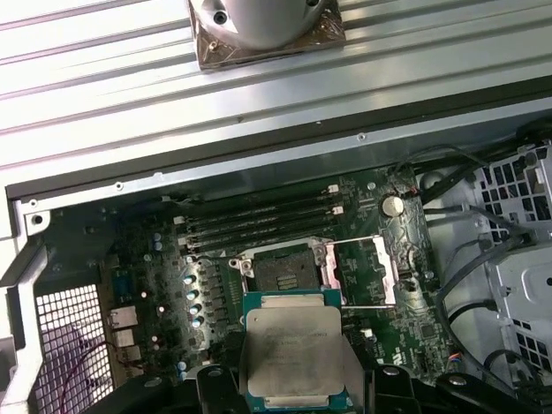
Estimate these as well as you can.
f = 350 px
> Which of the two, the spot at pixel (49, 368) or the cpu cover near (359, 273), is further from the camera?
The cpu cover near (359, 273)
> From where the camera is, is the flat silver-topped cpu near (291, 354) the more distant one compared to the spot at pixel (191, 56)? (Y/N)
N
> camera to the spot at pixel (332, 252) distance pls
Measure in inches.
12.8 inches
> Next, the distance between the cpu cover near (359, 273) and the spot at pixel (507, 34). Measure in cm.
29.5 centimeters
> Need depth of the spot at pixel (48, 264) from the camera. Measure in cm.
21.6 centimeters
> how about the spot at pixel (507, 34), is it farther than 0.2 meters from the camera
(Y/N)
Y
